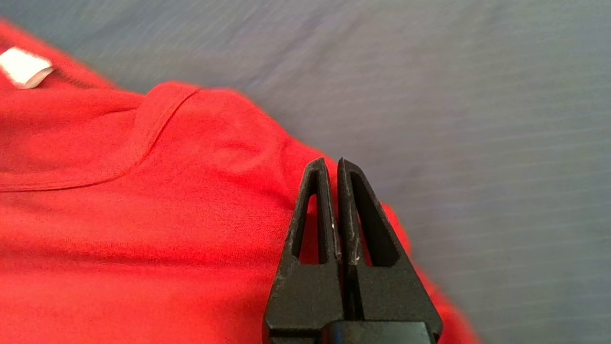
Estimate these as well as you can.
The photo places pixel 443,22 at a depth of 14.3 cm.
Straight-line distance, pixel 443,22 to pixel 113,120: 16.2 cm.
The camera is separated from pixel 535,63 by 13.4 cm.
The 3D distance between pixel 581,74 and pixel 289,178 comes to 13.2 cm.
From where the picture was taken, pixel 289,178 is about 13.0 cm away.
The distance separating pixel 258,14 and pixel 535,63 is roughly 13.0 cm.
Looking through the camera, pixel 113,120 is about 14.5 cm away.
Pixel 258,14 lies at roughly 15.3 cm from the camera.
